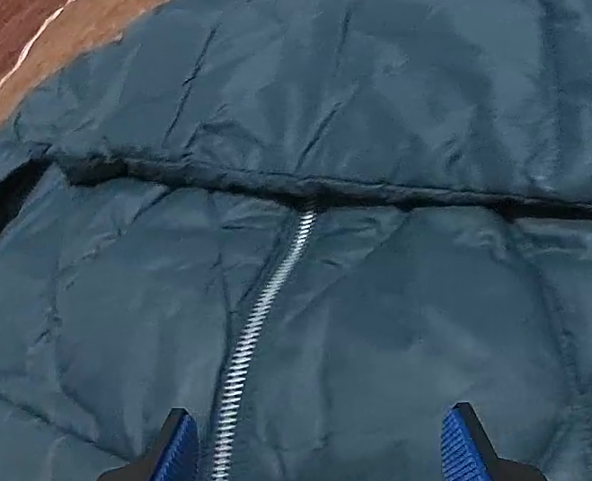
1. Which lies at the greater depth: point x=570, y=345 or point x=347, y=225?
Point x=347, y=225
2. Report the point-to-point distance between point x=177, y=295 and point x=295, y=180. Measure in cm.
6.7cm
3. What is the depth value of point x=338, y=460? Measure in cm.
15.9cm
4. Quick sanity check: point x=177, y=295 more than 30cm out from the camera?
Nope
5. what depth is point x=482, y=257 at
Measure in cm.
17.8cm
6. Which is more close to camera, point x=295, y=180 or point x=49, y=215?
Point x=295, y=180
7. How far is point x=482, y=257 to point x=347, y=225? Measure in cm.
5.7cm
